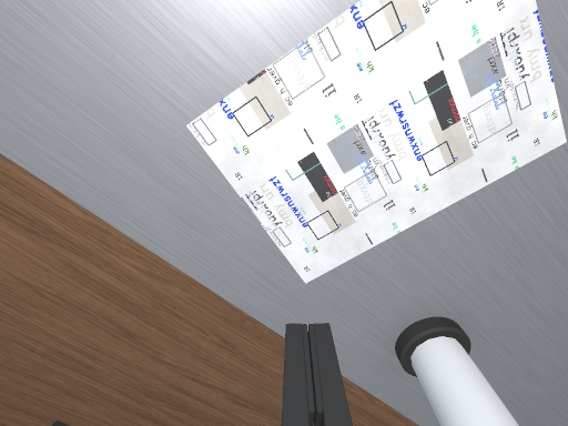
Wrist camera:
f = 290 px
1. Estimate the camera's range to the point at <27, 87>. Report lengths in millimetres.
243 millimetres, roughly.
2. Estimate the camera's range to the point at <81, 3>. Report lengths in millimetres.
222 millimetres, roughly.
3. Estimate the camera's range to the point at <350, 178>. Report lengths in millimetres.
288 millimetres, roughly.
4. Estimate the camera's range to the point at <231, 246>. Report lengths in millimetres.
313 millimetres, roughly.
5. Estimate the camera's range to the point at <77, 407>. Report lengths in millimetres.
1460 millimetres, roughly.
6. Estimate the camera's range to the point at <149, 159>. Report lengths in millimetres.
271 millimetres, roughly.
